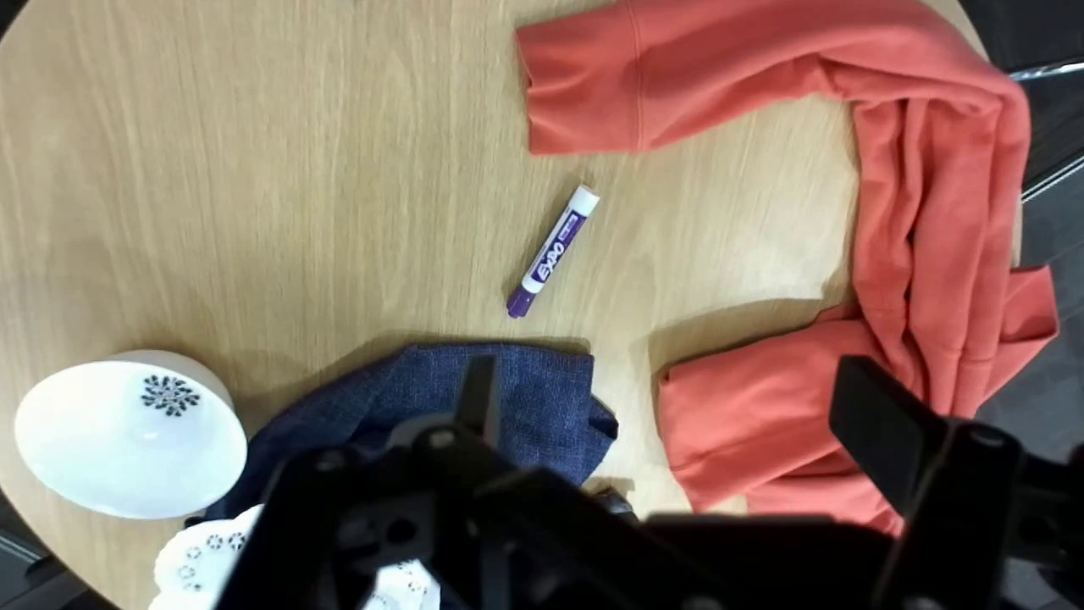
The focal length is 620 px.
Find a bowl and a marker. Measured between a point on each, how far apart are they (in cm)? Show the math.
Bowl: pixel (129, 435), depth ~ 50.4 cm
Marker: pixel (585, 200), depth ~ 45.8 cm
Difference across the image ~ 40.9 cm
Depth difference = 50.4 - 45.8 = 4.6 cm
Straight-line distance = sqrt(difference across the image**2 + depth difference**2) = sqrt(40.9**2 + 4.6**2) = 41.2 cm
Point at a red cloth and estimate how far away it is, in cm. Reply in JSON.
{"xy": [649, 69], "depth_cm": 41.6}
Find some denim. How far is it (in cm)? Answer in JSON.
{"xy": [559, 426], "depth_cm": 55.6}
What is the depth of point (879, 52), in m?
0.414
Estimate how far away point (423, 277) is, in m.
0.484
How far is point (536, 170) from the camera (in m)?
0.456
